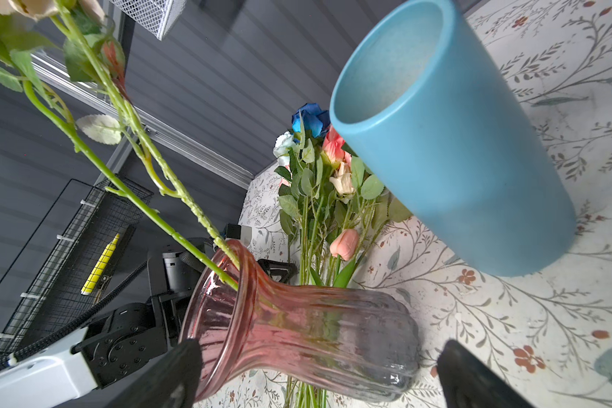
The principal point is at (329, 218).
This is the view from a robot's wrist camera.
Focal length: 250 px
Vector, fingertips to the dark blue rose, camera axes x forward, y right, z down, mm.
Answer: (298, -9, -193)
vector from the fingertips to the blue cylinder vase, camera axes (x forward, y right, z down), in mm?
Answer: (10, 45, -90)
